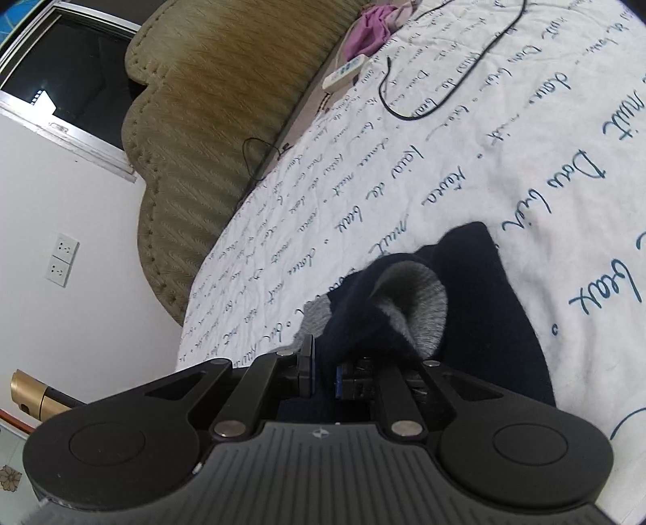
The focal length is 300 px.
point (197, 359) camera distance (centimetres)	53
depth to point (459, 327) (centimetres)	13
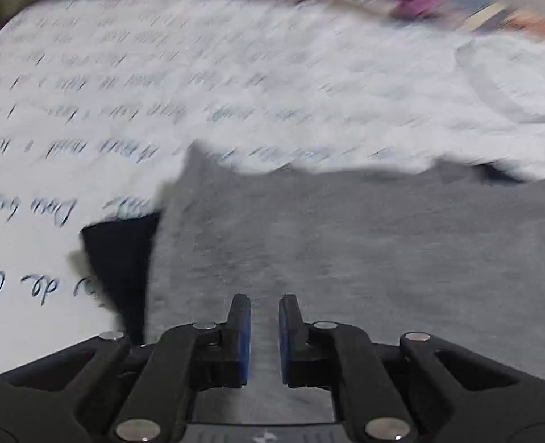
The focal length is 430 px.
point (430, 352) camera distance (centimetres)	9
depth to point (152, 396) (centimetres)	7
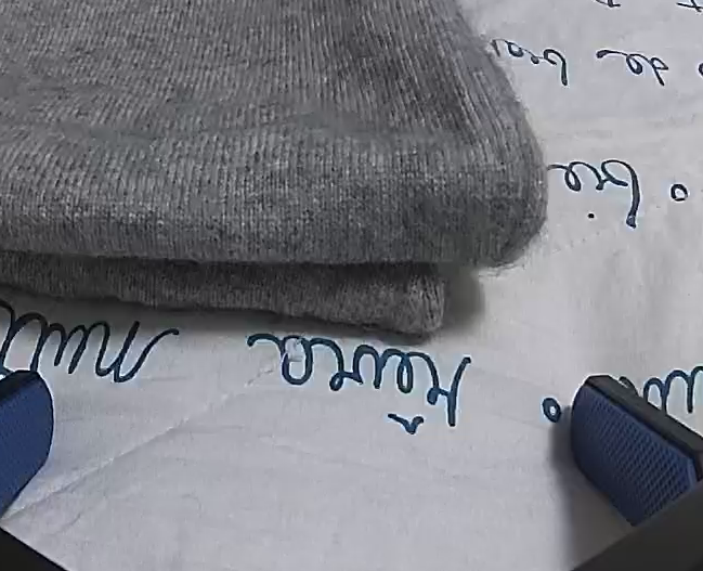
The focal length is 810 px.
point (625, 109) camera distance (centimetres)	22
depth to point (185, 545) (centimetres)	13
